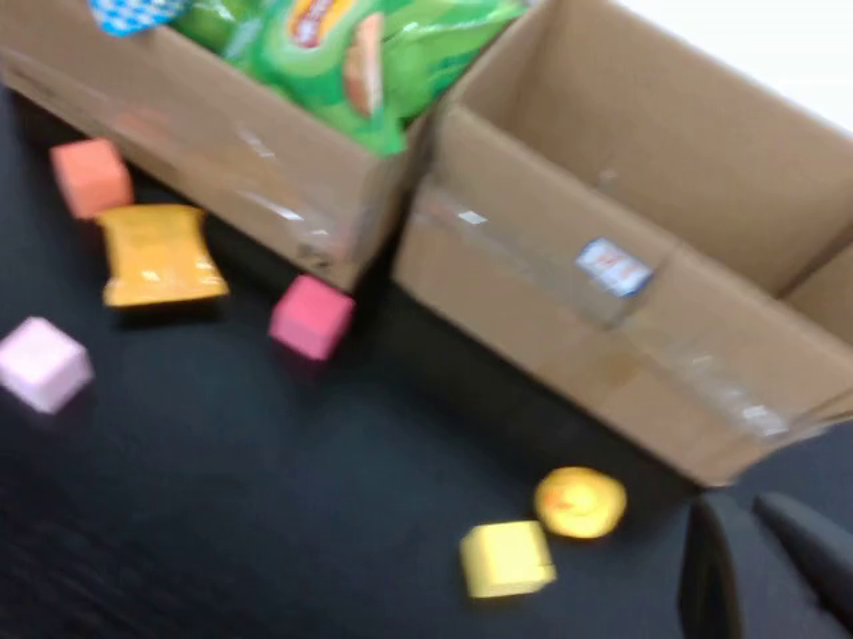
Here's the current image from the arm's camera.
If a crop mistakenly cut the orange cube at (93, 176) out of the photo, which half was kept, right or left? Right
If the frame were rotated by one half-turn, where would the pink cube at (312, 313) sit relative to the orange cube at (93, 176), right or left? Left
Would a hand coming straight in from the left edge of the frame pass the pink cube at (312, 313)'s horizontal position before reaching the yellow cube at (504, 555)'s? Yes
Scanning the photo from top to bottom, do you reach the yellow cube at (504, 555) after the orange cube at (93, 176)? Yes
